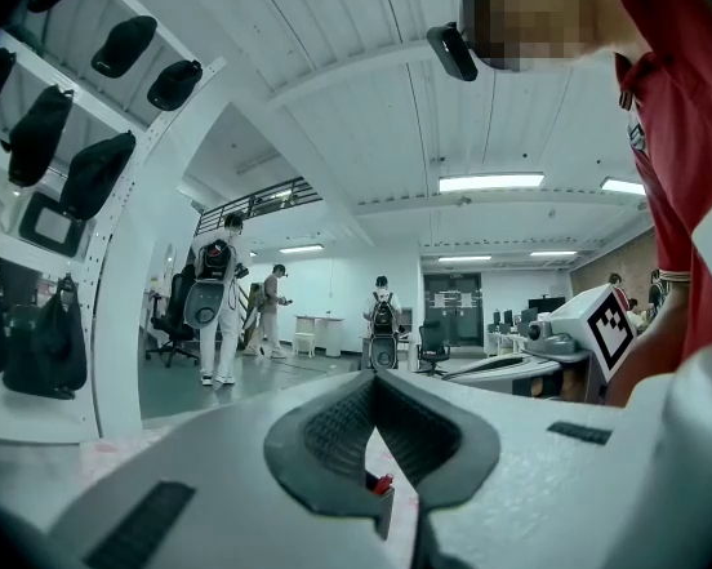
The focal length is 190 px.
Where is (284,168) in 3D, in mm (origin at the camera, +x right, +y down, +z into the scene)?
(-1879, -2970, 4426)

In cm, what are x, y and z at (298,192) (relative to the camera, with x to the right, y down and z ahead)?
(-130.9, -204.9, 405.7)

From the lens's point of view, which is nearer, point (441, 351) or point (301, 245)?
point (441, 351)

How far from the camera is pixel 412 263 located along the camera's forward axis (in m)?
3.97

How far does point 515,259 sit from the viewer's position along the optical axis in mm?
4204

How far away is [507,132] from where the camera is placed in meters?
1.38

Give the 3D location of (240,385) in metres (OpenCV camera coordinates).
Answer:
(-1.182, 1.030, 1.734)

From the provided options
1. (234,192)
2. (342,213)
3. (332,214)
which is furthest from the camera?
(234,192)

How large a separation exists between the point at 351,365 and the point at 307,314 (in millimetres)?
1749

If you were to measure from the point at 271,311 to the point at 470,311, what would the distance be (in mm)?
5074

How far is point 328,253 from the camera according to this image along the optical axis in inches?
176.95

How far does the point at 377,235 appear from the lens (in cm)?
421.3

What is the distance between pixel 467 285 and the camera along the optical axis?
16.954 ft

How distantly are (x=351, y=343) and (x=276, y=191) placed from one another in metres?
3.95

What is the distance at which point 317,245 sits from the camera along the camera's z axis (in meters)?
4.30

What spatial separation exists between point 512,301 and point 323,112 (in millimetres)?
6008

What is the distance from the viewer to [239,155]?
13.846ft

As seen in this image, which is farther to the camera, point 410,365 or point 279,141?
point 410,365

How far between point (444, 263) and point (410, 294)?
5.804 ft

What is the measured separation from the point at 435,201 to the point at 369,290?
2.17m

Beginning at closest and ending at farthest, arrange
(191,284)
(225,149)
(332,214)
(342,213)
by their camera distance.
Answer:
(191,284)
(342,213)
(332,214)
(225,149)

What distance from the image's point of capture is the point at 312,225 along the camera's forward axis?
3.94m

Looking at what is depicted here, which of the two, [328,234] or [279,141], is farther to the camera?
[328,234]
